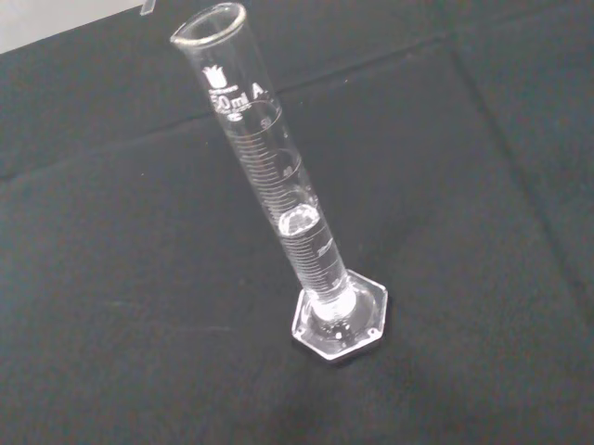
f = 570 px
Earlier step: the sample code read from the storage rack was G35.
Prompt: the depth at the spot at pixel (435,158)?
Response: 417 mm

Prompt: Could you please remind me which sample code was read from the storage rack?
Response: G35

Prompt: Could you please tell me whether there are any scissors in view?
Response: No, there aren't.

Prompt: Which is farther out, the spot at pixel (71,82) or the cylinder at (279,195)?
Response: the spot at pixel (71,82)

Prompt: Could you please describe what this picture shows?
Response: A clear glass measuring cylinder with a hexagonal base stands on a black surface, partly filled with a clear liquid.

Prompt: Less than 200 mm from the camera: is that where the spot at pixel (402,358) is? True or false?
Response: false

Prompt: How far does the spot at pixel (395,109) lie from the point of view of this shot?
Response: 470 mm

